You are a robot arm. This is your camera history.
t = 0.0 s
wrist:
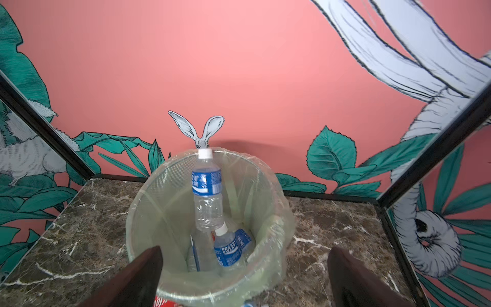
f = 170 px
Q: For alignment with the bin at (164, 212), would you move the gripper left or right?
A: left
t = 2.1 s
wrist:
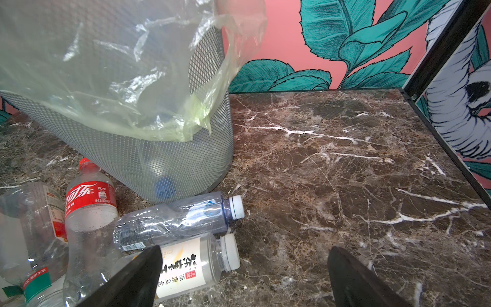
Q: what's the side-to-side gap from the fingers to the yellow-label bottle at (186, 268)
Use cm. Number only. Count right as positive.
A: -6.3
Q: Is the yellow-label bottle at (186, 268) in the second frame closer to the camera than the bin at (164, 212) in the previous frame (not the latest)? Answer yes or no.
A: yes
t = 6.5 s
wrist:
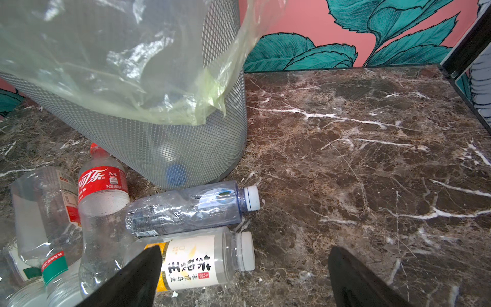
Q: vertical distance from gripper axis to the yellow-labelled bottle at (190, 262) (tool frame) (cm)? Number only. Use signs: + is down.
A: +9.1
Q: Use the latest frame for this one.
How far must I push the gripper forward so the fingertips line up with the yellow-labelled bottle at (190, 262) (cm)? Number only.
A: 5.8
